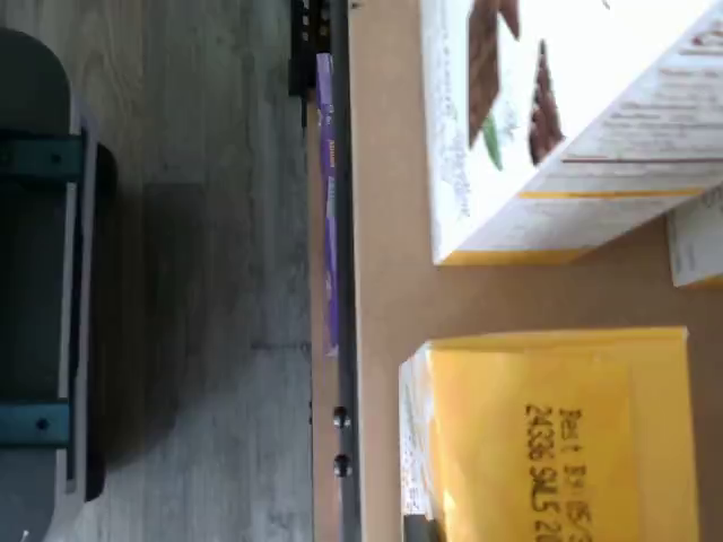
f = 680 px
[INFO] depth to the spot at (325, 468) (cm): 86.3
[INFO] the spot at (23, 237) compared to the spot at (583, 79), nearer: spot at (583, 79)
[INFO] range to the spot at (519, 262) (cm): 25.4
[INFO] estimated depth of the spot at (62, 286) (cm): 62.3
[INFO] dist the spot at (313, 484) to the spot at (519, 262) (cm): 67.6
